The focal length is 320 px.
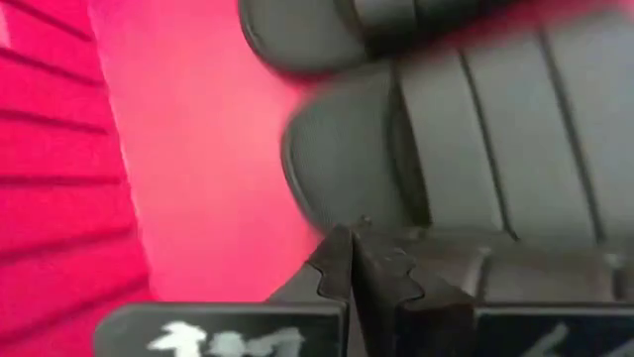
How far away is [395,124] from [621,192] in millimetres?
99

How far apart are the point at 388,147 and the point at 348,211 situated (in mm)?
40

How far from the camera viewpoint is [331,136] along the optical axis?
17.1 cm

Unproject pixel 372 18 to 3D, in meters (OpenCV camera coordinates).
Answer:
(0.029, -0.083, 0.163)

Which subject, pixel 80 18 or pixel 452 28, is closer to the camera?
pixel 452 28

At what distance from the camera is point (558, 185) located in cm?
13.9

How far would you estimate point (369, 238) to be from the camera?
0.291 ft

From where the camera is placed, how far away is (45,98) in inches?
7.09

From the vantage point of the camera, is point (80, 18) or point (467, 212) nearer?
point (467, 212)

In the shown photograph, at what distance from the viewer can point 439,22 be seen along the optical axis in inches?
6.43

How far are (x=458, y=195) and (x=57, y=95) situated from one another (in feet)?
0.757

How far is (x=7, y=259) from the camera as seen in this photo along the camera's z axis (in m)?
0.140

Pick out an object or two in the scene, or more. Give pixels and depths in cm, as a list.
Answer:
- slide (515, 149): 14.3 cm

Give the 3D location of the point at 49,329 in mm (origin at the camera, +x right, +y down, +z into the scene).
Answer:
(-124, 70, 147)

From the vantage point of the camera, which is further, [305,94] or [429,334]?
[305,94]

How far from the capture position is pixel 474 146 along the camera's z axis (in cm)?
14.8

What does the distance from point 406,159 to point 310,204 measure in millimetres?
56

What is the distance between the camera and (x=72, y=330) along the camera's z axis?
0.513 feet
